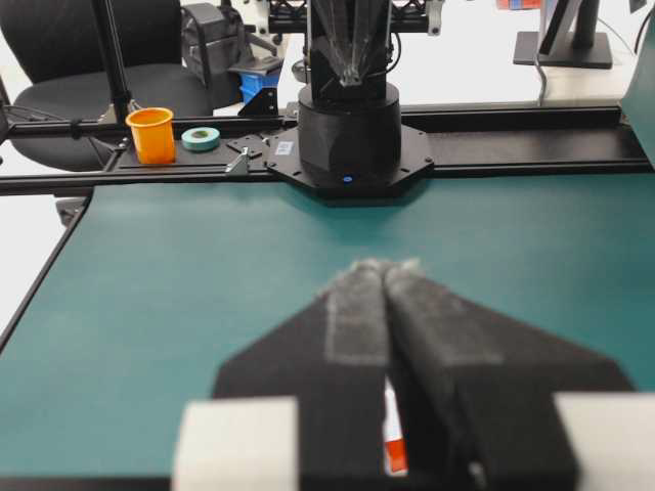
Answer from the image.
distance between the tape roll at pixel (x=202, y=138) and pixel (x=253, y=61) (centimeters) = 153.9
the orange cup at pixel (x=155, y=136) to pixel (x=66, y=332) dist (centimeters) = 32.9
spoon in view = Nope.
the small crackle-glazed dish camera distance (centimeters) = Not found.
